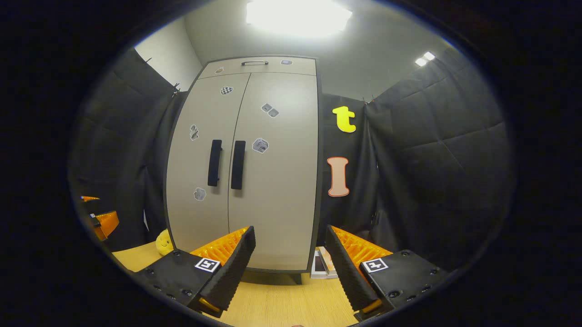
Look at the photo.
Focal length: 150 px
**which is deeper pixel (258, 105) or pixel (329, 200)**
Pixel (329, 200)

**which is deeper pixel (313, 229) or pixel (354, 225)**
Pixel (354, 225)

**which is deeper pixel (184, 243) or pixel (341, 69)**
Pixel (341, 69)

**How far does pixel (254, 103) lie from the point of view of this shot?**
16.3 inches

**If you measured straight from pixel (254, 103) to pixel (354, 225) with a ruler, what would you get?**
41.7 inches

